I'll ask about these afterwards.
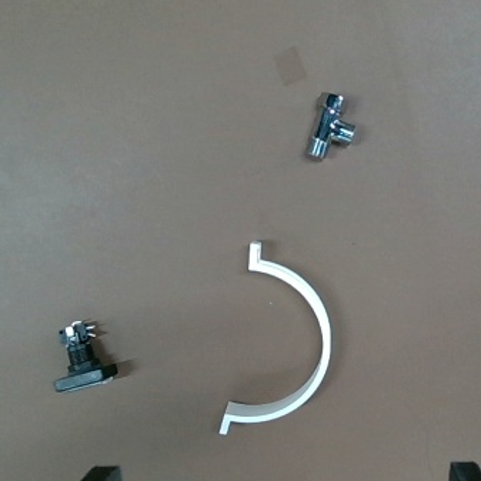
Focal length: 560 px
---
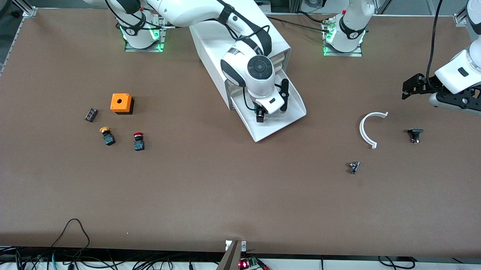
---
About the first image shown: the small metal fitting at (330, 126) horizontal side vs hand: right
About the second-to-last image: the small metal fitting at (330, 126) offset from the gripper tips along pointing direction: 35.7 centimetres
